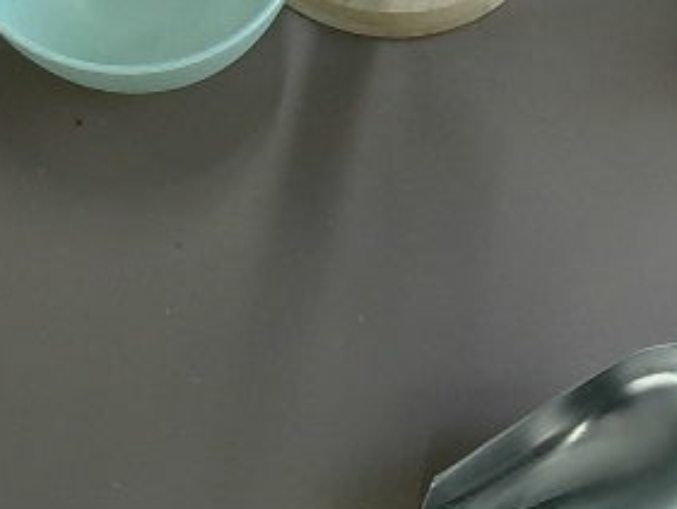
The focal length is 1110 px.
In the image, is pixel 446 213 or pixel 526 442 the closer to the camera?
pixel 526 442

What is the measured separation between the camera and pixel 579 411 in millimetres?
404

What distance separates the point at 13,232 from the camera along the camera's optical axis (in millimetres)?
444

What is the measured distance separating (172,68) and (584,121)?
0.577 feet

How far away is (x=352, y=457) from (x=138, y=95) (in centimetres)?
17.1

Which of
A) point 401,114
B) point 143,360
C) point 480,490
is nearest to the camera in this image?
point 480,490

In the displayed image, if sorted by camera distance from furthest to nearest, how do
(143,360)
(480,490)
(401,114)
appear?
(401,114) → (143,360) → (480,490)

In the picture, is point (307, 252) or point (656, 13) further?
point (656, 13)

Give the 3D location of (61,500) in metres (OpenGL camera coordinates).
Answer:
(-0.104, -0.092, -0.413)

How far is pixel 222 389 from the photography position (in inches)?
16.90

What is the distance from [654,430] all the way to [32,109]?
0.275 meters

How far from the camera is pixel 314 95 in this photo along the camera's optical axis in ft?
1.538

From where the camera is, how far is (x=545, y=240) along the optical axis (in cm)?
45.6

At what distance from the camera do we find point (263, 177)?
45.7 centimetres

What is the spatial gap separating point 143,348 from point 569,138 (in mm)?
196

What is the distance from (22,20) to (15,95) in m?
0.033

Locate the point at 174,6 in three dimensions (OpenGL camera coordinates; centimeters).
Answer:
(-6.6, 10.0, -46.4)

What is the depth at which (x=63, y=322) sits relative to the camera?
434 millimetres

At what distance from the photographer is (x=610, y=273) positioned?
453mm

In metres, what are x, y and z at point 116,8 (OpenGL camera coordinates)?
(-0.090, 0.099, -0.465)

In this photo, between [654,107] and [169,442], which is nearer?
[169,442]

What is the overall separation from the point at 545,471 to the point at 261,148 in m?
0.173

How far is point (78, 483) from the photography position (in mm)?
415
